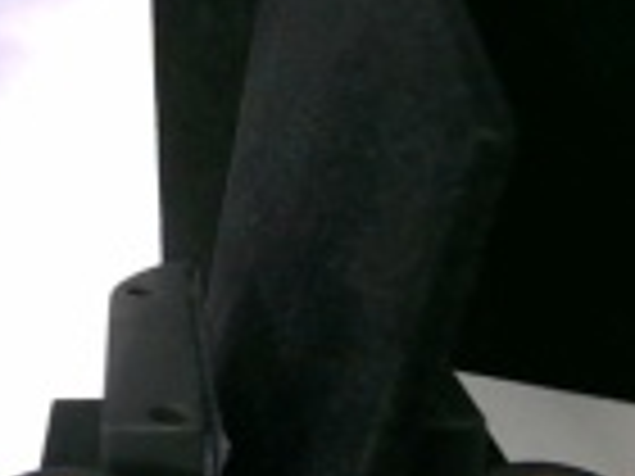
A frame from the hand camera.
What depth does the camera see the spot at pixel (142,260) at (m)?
~0.252 m

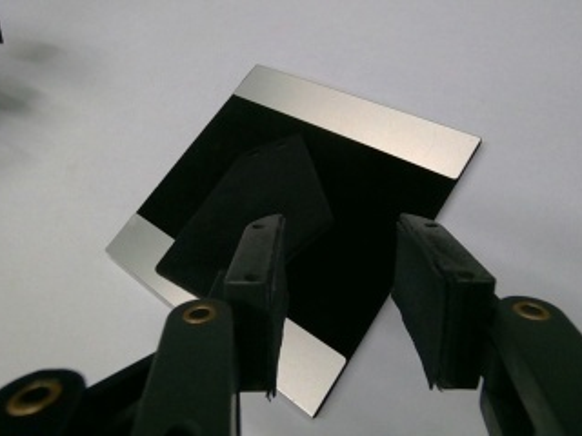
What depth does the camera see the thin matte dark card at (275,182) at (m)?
~0.227 m

